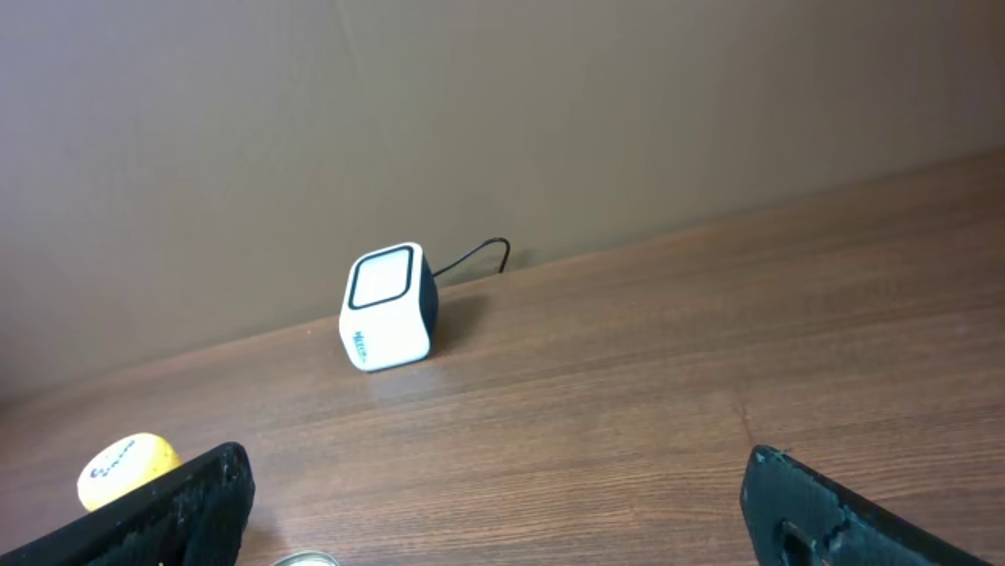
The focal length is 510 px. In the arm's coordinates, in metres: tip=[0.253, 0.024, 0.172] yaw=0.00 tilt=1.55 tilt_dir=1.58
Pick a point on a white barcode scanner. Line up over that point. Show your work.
White barcode scanner: at (393, 299)
Where the gripper would land: below the image
Offset right in the image ≈ -0.153 m
Offset up in the image ≈ 0.383 m
Image right, in the arm's axes = (cos(yaw), sin(yaw)) = (cos(0.00), sin(0.00)) = (1.000, 0.000)
Image up, in the arm's axes = (-sin(yaw), cos(yaw)) = (0.000, 1.000)
Move = offset right · image right + offset up · image up = -0.153 · (1.000, 0.000) + 0.383 · (0.000, 1.000) = (-0.153, 0.383) m
New position = tip + move = (0.253, 0.024) + (-0.153, 0.383) = (0.100, 0.407) m
Length of the move = √((-0.153)² + 0.383²) = 0.412 m
Lined up before moving (within 0.02 m)? 0.412 ≥ 0.02, so no
